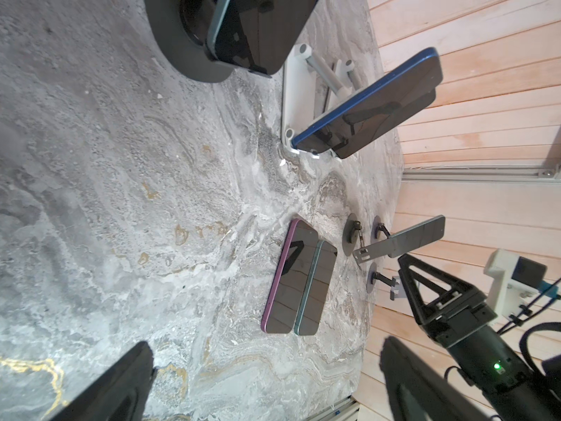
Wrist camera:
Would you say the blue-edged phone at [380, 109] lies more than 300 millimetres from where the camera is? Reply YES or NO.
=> NO
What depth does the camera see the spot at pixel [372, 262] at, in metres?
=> Around 0.676 metres
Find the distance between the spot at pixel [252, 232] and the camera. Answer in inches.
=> Around 10.5 inches
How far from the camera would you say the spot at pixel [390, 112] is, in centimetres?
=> Around 27.4 centimetres
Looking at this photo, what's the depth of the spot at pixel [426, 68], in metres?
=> Around 0.213 metres
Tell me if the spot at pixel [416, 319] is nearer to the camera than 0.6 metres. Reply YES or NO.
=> YES
